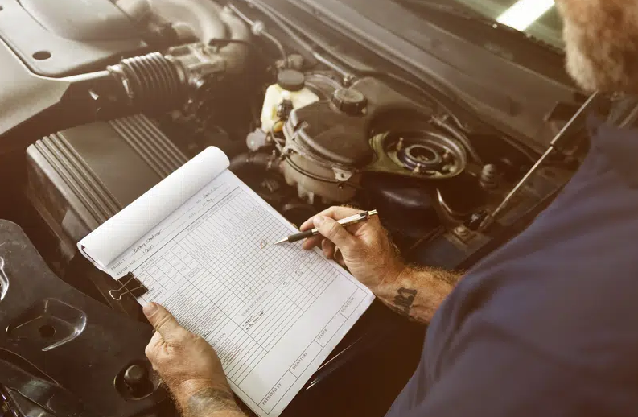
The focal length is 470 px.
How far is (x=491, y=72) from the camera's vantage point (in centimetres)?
115

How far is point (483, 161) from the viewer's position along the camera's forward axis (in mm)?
1097

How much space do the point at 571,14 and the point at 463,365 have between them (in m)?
0.42

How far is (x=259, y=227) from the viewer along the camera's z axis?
89cm

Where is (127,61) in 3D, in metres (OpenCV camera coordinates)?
(-0.42, -0.32, 1.01)

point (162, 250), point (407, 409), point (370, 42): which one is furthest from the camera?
point (370, 42)

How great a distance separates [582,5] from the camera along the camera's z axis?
525mm

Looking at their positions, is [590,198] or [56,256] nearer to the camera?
[590,198]

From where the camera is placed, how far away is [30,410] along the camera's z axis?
617 mm

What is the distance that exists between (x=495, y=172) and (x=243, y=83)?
0.68 m

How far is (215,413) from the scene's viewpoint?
66 cm

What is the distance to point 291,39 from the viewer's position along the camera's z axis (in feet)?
4.07

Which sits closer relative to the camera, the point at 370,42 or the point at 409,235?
the point at 409,235

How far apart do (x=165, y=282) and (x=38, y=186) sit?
14.0 inches

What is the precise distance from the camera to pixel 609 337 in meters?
0.39

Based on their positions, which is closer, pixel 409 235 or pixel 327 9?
pixel 409 235

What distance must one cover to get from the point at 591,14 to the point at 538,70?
0.66m

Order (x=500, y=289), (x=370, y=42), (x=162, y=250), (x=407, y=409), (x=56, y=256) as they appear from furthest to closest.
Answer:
(x=370, y=42)
(x=56, y=256)
(x=162, y=250)
(x=407, y=409)
(x=500, y=289)

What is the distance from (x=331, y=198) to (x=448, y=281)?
293 millimetres

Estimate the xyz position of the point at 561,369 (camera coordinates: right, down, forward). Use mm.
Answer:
(204, 135, 397)

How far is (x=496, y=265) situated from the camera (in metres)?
0.53

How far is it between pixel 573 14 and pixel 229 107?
898mm

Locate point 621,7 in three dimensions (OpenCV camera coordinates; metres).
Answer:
(0.32, -0.21, 0.49)
